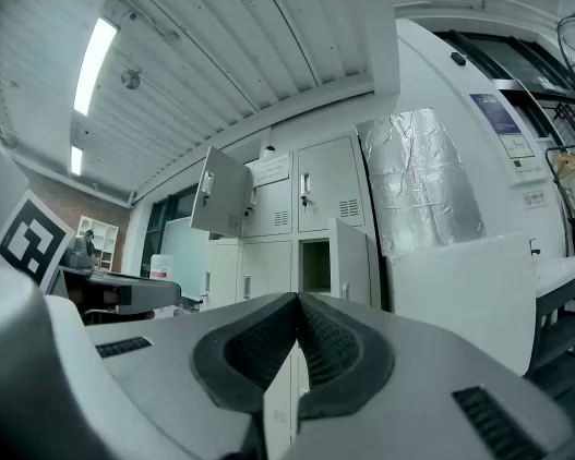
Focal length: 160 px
Operator: Along the viewing direction, how far away is point [336, 70]? Report lengths in centimetres. Answer in JSON.
Robot: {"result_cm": 108.0}
Operator: I'd like the distance from the camera to point [290, 119]. Report lengths in centimetres. Answer in JSON.
Robot: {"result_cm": 152.8}
Operator: Next, the distance between point [306, 198] and point [256, 221]. Report lengths in centimetres. Answer in JSON.
Robot: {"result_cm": 27.2}
